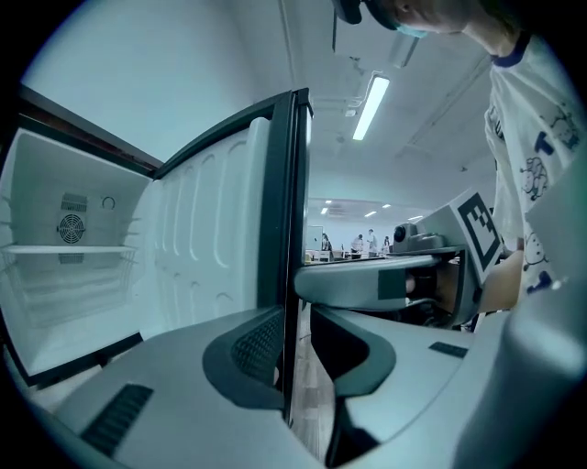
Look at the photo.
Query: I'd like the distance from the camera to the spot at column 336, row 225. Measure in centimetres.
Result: 470.7 cm
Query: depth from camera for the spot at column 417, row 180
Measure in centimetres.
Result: 280.9 cm
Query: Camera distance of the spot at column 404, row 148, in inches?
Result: 92.7 in
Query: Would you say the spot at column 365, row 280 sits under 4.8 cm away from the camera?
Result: nope
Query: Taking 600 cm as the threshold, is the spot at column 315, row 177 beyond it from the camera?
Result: nope
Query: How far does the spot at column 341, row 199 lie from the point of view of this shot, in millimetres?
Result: 3101 mm
